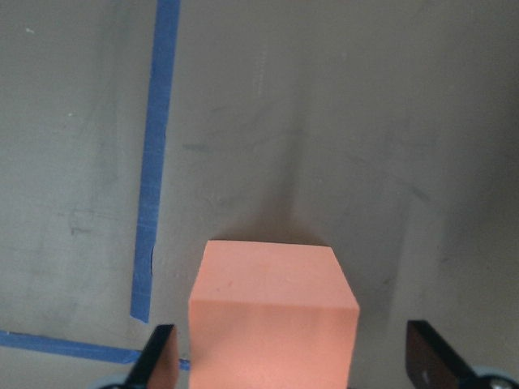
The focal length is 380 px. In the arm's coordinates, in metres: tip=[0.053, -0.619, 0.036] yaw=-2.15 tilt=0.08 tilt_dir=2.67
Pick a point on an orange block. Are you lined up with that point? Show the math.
Orange block: pixel (274, 307)
Where the gripper would land: (289, 331)
Error right in the picture ≈ -0.006 m
Error up in the picture ≈ 0.022 m
Picture right, in the arm's axes = (cos(yaw), sin(yaw)) = (cos(-2.15), sin(-2.15)) = (-0.547, -0.837)
Picture up, in the arm's axes = (-sin(yaw), cos(yaw)) = (0.837, -0.547)
Move = error right * picture right + error up * picture up = -0.006 * (-0.547, -0.837) + 0.022 * (0.837, -0.547) = (0.022, -0.007) m
Target = tip + move = (0.053, -0.619) + (0.022, -0.007) = (0.075, -0.626) m
Distance to move = sqrt(0.022^2 + (-0.007)^2) = 0.023 m
Lined up (within 0.02 m)? 0.023 >= 0.02, so no
